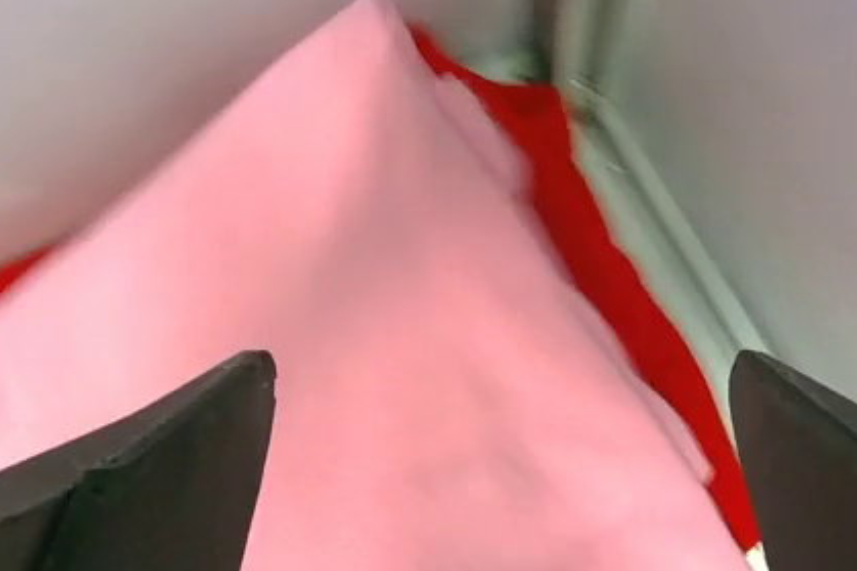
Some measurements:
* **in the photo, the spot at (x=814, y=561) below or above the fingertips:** below
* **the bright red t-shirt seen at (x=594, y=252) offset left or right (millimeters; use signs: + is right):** 29
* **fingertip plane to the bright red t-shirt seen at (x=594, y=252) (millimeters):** 86
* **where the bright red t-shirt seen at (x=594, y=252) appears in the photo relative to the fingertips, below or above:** above
